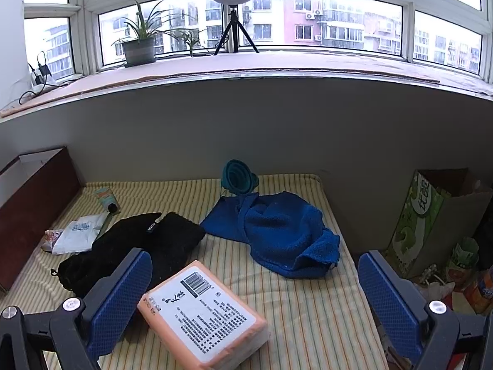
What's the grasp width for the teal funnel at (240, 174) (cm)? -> 6.8
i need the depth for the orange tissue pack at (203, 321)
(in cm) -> 20.1
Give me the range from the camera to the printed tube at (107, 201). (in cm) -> 40.8
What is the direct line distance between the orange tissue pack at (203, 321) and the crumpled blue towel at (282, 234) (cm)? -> 16.4
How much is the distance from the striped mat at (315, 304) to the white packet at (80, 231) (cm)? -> 35.7
